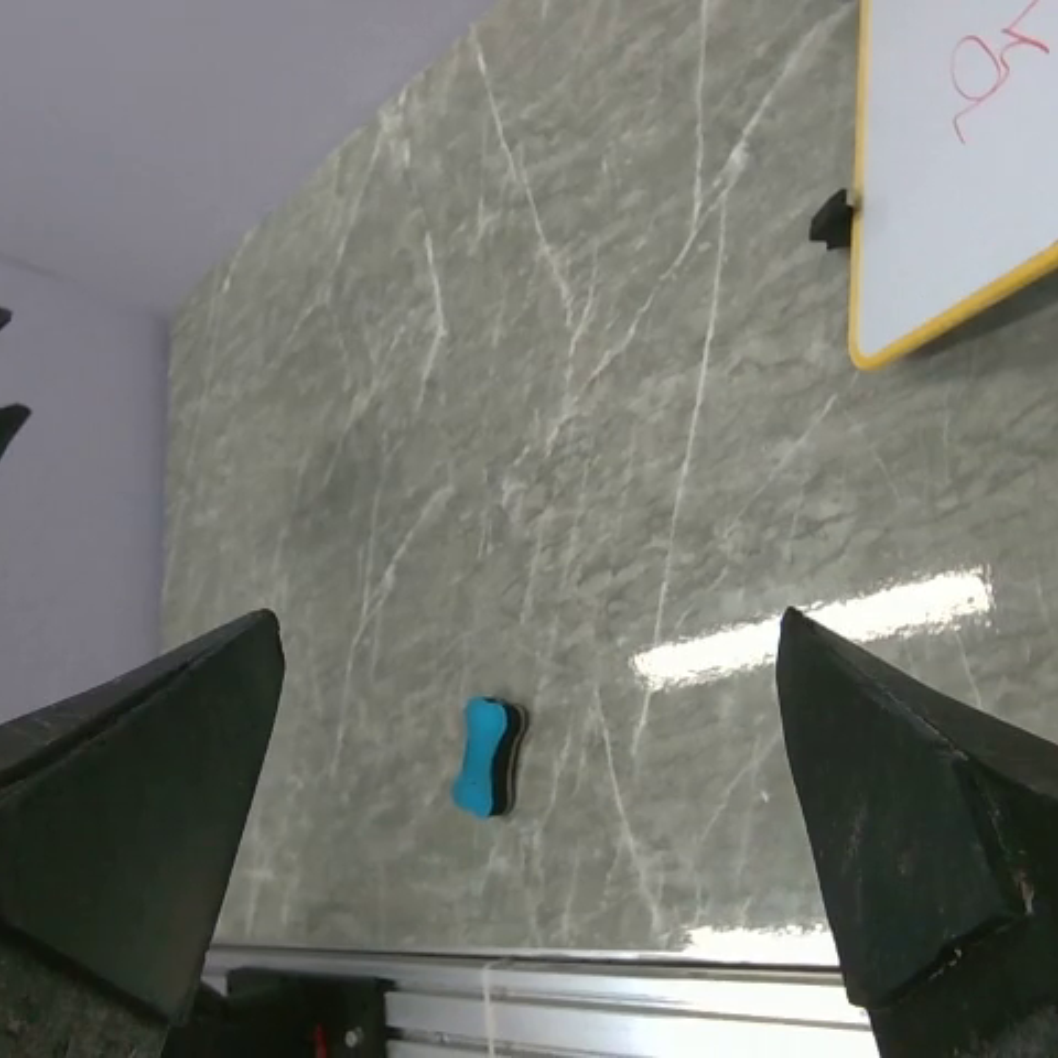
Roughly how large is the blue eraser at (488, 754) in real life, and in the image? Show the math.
Real size: about 7.4 cm
Endpoints: (479, 816), (498, 699)
Size in pixels = sqrt((498 - 479)^2 + (816 - 699)^2) = 119 px
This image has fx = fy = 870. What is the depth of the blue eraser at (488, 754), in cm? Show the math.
Distance from the camera = focal length * real size / size in pixels = 870 * 7.4 / 119 = 54.1 cm
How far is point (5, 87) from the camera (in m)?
0.740
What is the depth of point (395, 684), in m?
0.645
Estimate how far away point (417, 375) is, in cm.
68.6
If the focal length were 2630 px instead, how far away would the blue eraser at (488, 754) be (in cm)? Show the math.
Distance from the camera = focal length * real size / size in pixels = 2630 * 7.4 / 119 = 163.5 cm
